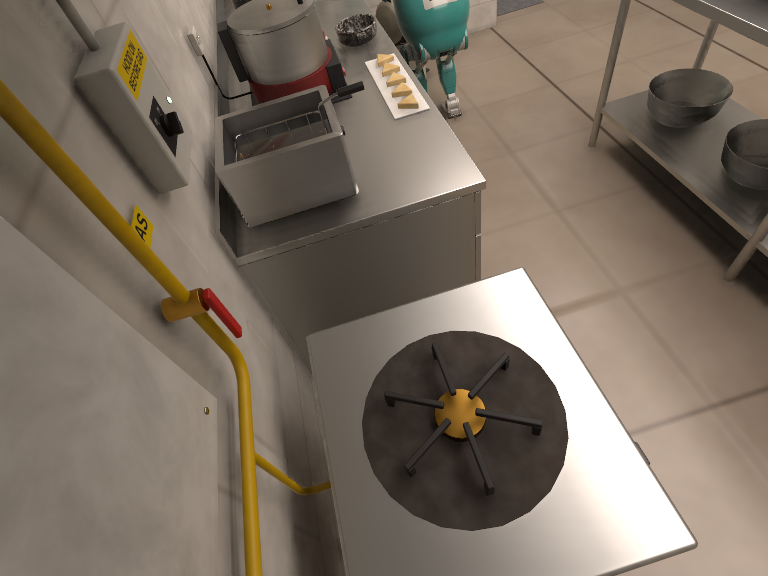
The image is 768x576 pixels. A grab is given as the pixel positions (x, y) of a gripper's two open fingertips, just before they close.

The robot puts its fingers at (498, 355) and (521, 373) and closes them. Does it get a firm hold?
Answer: No

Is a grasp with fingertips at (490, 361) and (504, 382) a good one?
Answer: Yes

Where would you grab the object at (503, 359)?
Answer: [[477, 372], [498, 392]]

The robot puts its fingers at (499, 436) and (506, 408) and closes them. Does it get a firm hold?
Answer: Yes

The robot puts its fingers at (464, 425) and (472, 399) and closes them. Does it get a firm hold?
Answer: No

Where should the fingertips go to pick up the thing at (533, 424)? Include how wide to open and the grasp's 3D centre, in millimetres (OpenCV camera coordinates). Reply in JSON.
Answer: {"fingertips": [[495, 436], [517, 410]], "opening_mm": 68, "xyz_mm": [231, 255, 816]}

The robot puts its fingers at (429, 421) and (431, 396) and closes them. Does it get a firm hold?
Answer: Yes

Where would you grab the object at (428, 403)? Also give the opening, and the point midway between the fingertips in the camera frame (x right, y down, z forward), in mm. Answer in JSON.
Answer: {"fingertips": [[415, 418], [418, 392]], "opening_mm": 55, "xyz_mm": [66, 236, 868]}

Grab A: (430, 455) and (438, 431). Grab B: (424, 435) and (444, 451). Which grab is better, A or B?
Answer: B

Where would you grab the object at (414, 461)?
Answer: [[405, 451], [445, 451]]

